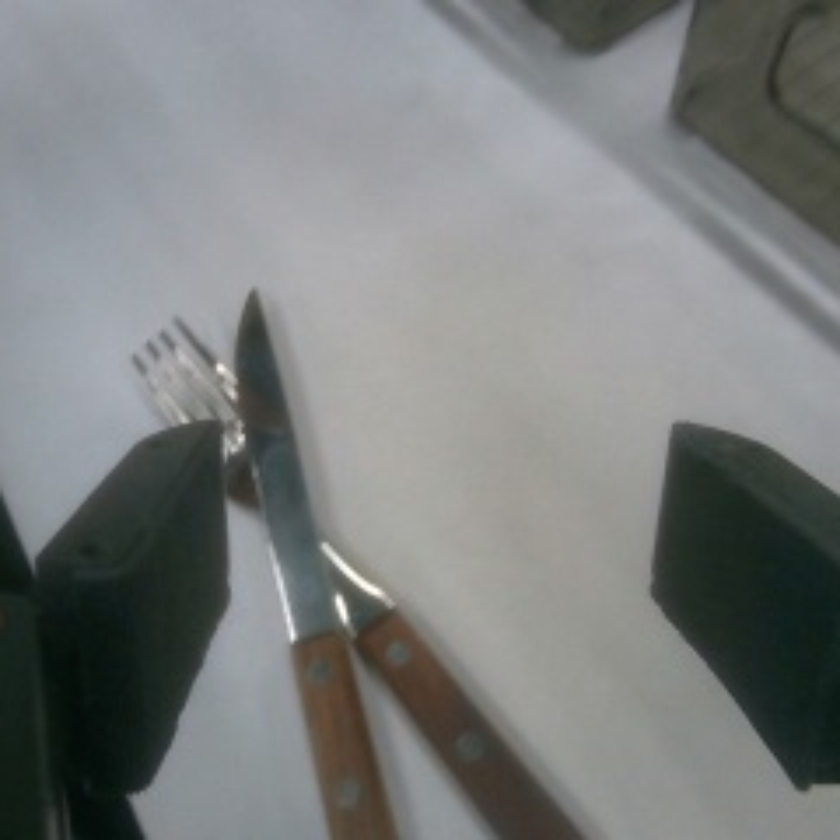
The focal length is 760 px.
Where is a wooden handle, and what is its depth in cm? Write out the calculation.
Position in the image: (516, 796)
Edges: (441, 756), (485, 721)
Span in the image = √((485 − 441)² + (756 − 721)²) = 56 px
Physical span ≈ 1.3 cm
Distance from the camera = focal length × physical span ÷ span in the image = 760 × 1.3 ÷ 56 = 17.6 cm
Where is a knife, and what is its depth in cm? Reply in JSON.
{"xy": [351, 785], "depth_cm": 17.4}
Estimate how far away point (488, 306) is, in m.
0.232
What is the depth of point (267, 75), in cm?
28.6
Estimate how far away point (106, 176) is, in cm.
27.8
